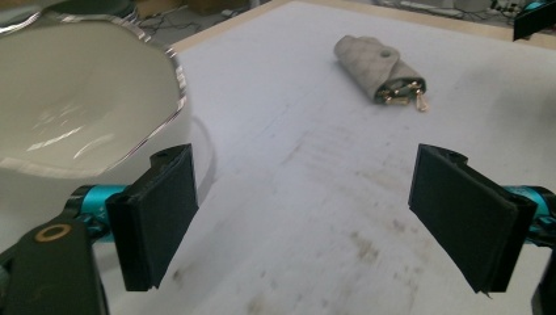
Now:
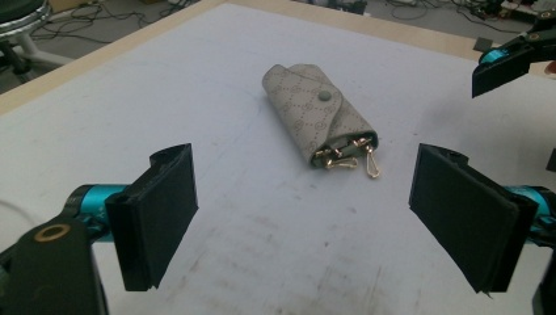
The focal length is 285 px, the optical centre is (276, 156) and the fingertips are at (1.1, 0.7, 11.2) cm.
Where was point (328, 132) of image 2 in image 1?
[389, 75]
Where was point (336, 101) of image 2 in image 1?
[394, 57]
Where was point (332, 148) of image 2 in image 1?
[390, 89]
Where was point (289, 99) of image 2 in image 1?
[357, 56]
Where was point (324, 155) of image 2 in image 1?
[384, 94]
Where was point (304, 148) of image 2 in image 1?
[370, 87]
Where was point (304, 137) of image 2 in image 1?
[371, 78]
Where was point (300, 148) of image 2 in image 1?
[366, 89]
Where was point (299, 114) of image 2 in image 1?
[366, 65]
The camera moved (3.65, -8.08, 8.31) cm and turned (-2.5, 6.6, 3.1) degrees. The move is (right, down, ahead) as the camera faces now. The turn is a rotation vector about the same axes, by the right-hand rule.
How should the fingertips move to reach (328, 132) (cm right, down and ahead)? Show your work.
Match in image 1: (389, 75)
Lens distortion: small
Without the rotation = (389, 75) rotated by (2.5, -6.6, -3.1) degrees = (349, 60)
Parallax in y = 60 - 132 = -72 px
Pixels from centre = 60 - 156 = -96 px
Depth = (focal length * move down - pixels from centre * move ahead) / parallax = (285 * (-8.08) - (-96) * 8.31) / (-72) = (-2302.8 - (-797.76)) / (-72) = -1505.04 / (-72) = 20.9 cm
Right of the camera = (x - centre x) * depth / focal length = (328 - 276) * 20.9 / 285 = 3.8 cm
Down from the camera = (y - centre y) * depth / focal length = (132 - 156) * 20.9 / 285 = -1.8 cm
From the fingertips = (right, down, depth) - fingertips = (3.8, -1.8, 20.9) - (1.1, 0.7, 11.2) = (2.7, -2.5, 9.7) cm
Between the fingers? no
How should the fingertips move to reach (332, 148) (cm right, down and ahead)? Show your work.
Match in image 1: (390, 89)
Lens distortion: small
Without the rotation = (390, 89) rotated by (2.5, -6.6, -3.1) degrees = (351, 73)
Parallax in y = 73 - 148 = -75 px
Pixels from centre = 73 - 156 = -83 px
Depth = (focal length * move down - pixels from centre * move ahead) / parallax = (285 * (-8.08) - (-83) * 8.31) / (-75) = (-2302.8 - (-689.73)) / (-75) = -1613.07 / (-75) = 21.5 cm
Right of the camera = (x - centre x) * depth / focal length = (332 - 276) * 21.5 / 285 = 4.2 cm
Down from the camera = (y - centre y) * depth / focal length = (148 - 156) * 21.5 / 285 = -0.6 cm
From the fingertips = (right, down, depth) - fingertips = (4.2, -0.6, 21.5) - (1.1, 0.7, 11.2) = (3.1, -1.3, 10.3) cm
Between the fingers? no
